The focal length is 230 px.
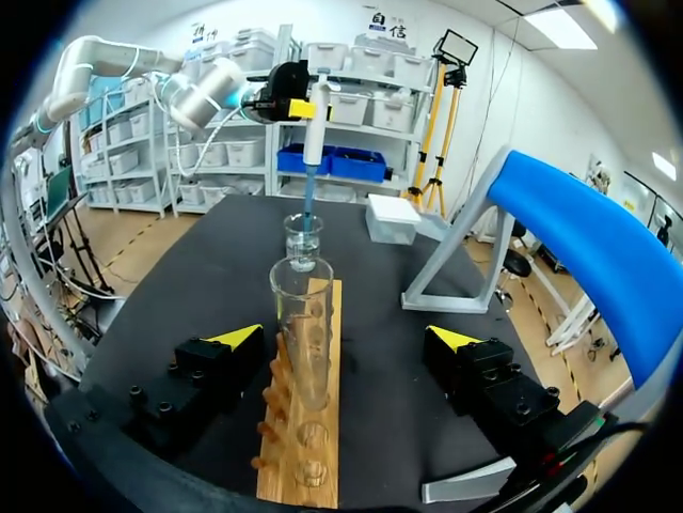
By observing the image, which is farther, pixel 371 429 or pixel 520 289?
pixel 520 289

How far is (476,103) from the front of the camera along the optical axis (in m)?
1.697

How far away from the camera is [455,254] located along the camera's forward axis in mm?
495

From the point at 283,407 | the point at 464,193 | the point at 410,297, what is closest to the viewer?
the point at 283,407

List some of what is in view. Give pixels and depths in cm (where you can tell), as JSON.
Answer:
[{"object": "rack", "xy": [303, 438], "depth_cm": 10.9}, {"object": "clear test tube", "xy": [301, 331]}]

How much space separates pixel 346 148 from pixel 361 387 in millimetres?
2158

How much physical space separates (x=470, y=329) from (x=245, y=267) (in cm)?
39.7

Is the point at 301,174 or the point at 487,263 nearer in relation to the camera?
the point at 301,174

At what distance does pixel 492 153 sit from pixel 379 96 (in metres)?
1.575

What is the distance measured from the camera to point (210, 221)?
489mm

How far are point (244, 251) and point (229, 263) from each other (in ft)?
0.142

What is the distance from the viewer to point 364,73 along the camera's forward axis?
4.191 ft

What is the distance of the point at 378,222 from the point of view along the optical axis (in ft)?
1.548

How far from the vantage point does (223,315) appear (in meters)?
0.280

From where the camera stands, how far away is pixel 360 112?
138.4 centimetres

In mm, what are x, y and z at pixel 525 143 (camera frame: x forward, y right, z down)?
(1859, 2182, -1286)

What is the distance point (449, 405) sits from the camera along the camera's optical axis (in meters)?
0.203

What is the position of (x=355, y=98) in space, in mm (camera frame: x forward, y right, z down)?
(1306, 66, -1039)
